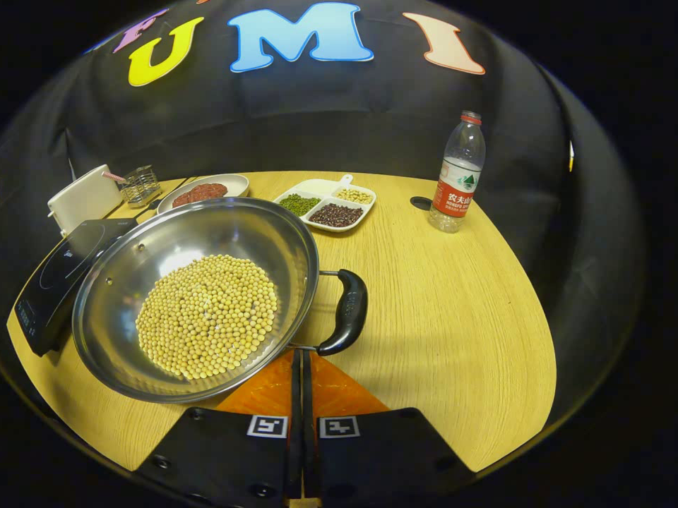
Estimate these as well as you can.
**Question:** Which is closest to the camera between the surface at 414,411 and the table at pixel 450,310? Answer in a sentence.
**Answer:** Pretty sure it's the surface at 414,411.

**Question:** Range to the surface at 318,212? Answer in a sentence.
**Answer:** It's 0.366 m away.

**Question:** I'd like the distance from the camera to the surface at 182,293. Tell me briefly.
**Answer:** Roughly 0.211 m.

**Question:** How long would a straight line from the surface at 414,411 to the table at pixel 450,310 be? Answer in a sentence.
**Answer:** They're about 0.191 m apart.

